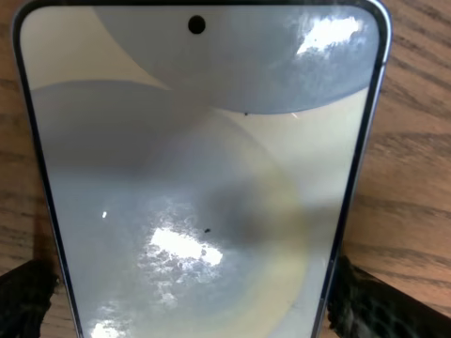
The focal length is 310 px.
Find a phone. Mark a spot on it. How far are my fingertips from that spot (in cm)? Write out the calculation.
Where the fingertips would meet: pixel (190, 277), depth ≈ 9.5 cm
Phone: pixel (202, 99), depth ≈ 6.5 cm
Ahead = object depth − fingertip depth = 6.5 − 9.5 = -3.0 cm
Right of the fingertips ≈ 0.3 cm
Down from the fingertips ≈ -4.9 cm
Total distance = √(ahead² + right² + down²) = √((-3.0)² + 0.3² + (-4.9)²) = 5.8 cm
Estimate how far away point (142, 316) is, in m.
0.091
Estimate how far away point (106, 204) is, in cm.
7.7
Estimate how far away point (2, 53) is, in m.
0.069
